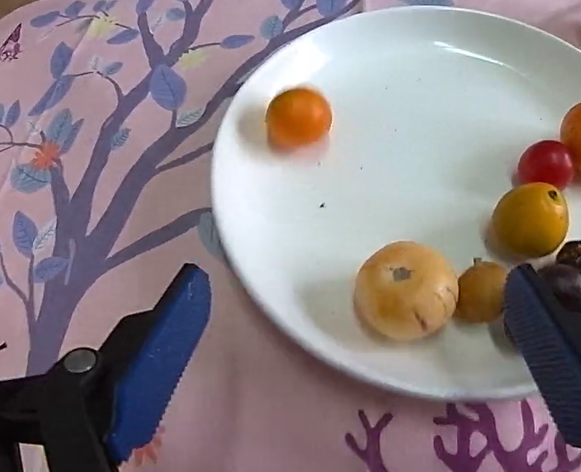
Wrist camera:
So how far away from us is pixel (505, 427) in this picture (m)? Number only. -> 0.171
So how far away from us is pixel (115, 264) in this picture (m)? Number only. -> 0.238
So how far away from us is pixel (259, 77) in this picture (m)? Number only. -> 0.252
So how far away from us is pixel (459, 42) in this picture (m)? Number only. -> 0.272
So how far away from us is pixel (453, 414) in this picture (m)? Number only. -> 0.178
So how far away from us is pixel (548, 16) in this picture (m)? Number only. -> 0.302
